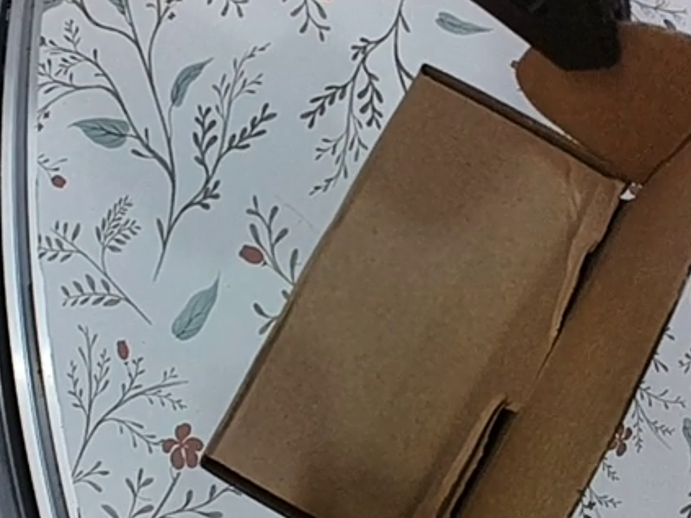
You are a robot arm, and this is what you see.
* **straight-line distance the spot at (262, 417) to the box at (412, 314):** 40 millimeters
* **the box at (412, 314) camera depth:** 121 millimeters
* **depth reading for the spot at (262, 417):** 118 millimeters
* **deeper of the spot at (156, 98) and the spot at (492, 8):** The spot at (156, 98)
